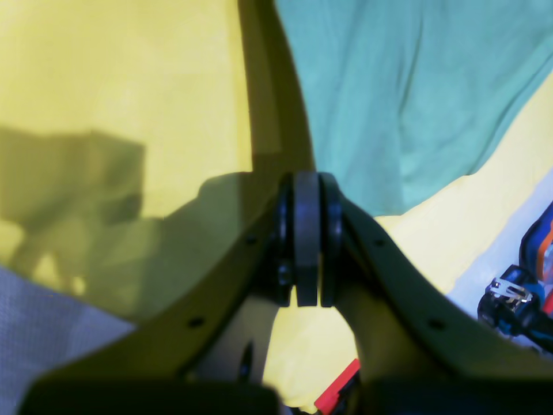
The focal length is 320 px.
Say the depth of the spot at pixel x=78, y=55.
106 millimeters.
Depth ordering question: the spot at pixel x=204, y=245 in front of the spot at pixel x=135, y=37 relative to the camera? (yes/no)
No.
In terms of depth, which comes first from the camera: the spot at pixel x=86, y=45 or the spot at pixel x=538, y=277?
The spot at pixel x=86, y=45.
Work out whether the spot at pixel x=432, y=183 or the spot at pixel x=503, y=240 is the more distant one.
The spot at pixel x=503, y=240.
Distance of the spot at pixel x=432, y=183 relative to the spot at pixel x=135, y=37?
199 millimeters.
Not the pixel distance, the real one: how far is the spot at pixel x=204, y=245 from the spot at pixel x=78, y=55?
86 millimeters.
